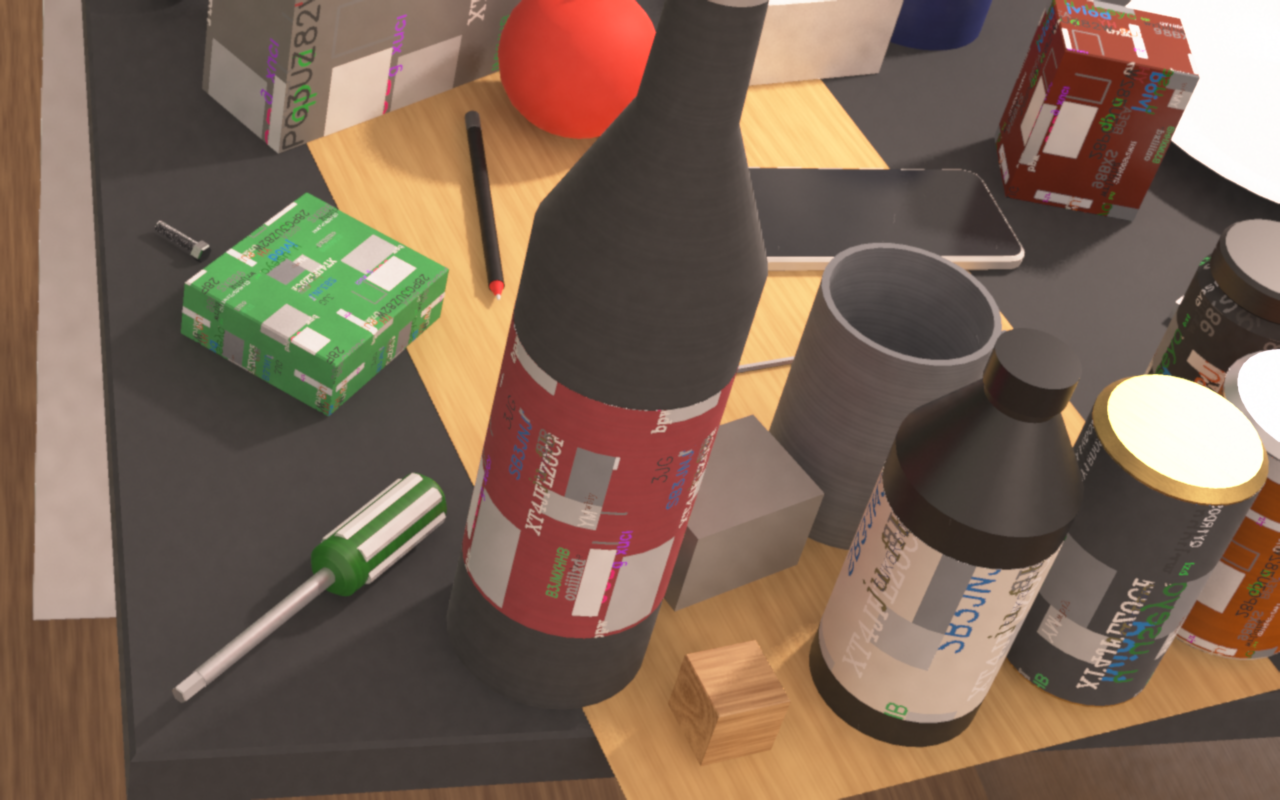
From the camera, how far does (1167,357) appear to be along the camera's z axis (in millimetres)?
897

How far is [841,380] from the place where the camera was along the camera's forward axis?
2.561ft

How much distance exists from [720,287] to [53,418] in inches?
45.20

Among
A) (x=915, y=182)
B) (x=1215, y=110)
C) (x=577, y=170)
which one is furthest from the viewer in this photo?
(x=1215, y=110)

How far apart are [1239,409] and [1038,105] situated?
0.28m

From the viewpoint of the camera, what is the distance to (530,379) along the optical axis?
650 mm

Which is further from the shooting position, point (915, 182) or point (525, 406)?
point (915, 182)

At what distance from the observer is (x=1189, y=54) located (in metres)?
1.01

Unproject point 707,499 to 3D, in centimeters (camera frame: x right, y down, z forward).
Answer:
(2.6, 3.8, 77.5)

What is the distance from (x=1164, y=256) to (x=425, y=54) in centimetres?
38.4

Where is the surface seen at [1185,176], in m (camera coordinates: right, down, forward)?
(0.293, -0.120, 1.095)

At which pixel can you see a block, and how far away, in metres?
[728,702], 0.719 metres

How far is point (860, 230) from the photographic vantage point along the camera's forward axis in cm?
98.1

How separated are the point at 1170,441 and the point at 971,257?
27.1 cm

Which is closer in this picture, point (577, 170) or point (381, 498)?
point (577, 170)

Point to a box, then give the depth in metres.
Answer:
(314, 302), 0.829 metres

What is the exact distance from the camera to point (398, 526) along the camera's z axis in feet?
2.49

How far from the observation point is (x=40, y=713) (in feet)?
5.71

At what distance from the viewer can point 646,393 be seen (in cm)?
63.5
